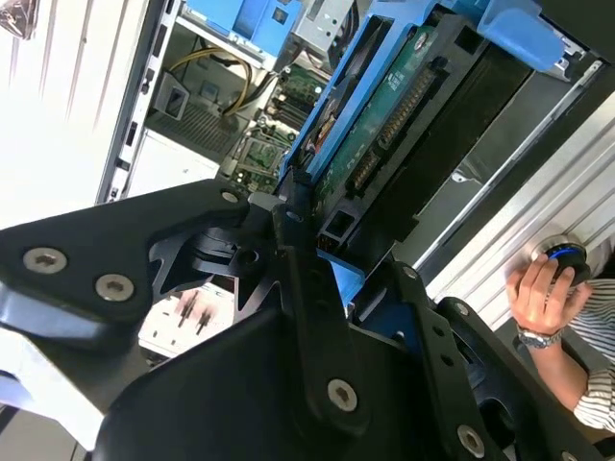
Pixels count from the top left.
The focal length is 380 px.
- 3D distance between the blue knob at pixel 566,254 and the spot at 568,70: 33.6 cm
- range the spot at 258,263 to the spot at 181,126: 33.6 cm
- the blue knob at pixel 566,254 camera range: 54.9 cm
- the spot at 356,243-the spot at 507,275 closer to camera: the spot at 356,243
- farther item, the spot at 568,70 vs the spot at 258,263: the spot at 568,70
